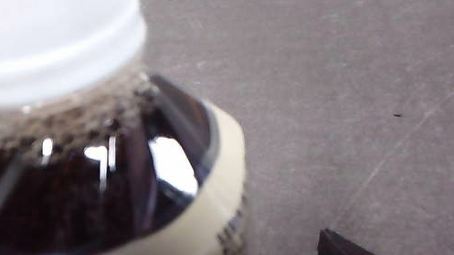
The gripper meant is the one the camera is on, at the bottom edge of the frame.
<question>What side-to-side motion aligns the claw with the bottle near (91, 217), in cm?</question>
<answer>left: 1.4 centimeters</answer>
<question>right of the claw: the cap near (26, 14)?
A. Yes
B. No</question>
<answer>B.</answer>
